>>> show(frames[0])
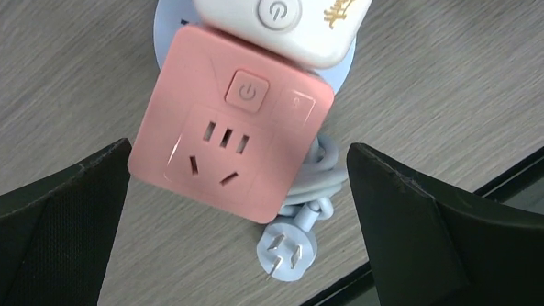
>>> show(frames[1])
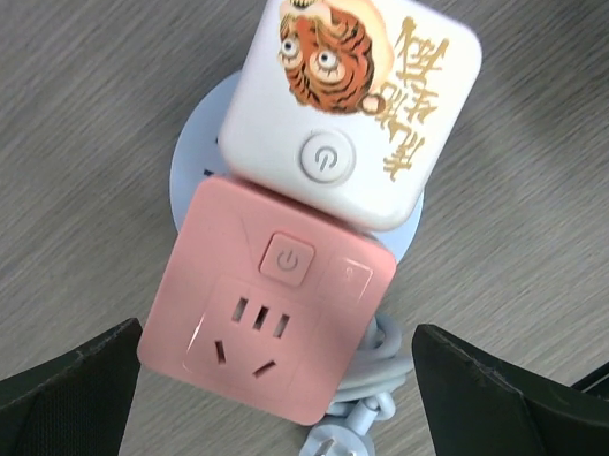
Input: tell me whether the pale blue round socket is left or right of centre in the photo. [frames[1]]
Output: Left
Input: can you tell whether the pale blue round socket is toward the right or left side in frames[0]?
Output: Left
